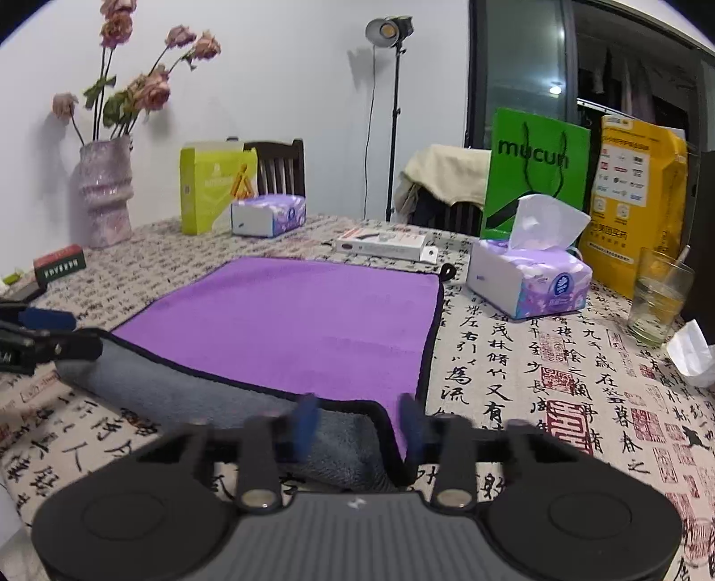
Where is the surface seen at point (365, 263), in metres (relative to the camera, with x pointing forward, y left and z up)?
(0.471, -0.009, 0.084)

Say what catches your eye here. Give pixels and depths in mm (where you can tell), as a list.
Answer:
- flat white box [384,244]: 490 mm
- green bag [532,170]: 456 mm
- yellow bag [635,197]
- vase [107,197]: 513 mm
- glass [662,295]

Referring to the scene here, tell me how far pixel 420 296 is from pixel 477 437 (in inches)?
11.19

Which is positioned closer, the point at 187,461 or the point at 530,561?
the point at 530,561

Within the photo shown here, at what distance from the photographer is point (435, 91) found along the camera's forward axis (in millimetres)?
1534

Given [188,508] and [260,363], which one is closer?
[188,508]

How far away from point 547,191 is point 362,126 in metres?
1.53

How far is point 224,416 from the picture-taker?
16.2cm

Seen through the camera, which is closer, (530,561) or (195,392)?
(530,561)

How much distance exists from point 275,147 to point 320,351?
114.0 centimetres

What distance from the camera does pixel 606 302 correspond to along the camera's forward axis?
404mm

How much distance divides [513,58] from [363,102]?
101.7 centimetres

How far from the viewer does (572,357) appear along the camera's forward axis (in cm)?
26.6

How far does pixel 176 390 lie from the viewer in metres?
0.18

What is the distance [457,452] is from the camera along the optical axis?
0.07 m

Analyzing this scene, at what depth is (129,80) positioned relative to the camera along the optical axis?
508 millimetres

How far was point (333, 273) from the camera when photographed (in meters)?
0.41

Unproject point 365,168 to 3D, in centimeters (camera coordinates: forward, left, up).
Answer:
(171.3, -3.4, 85.3)
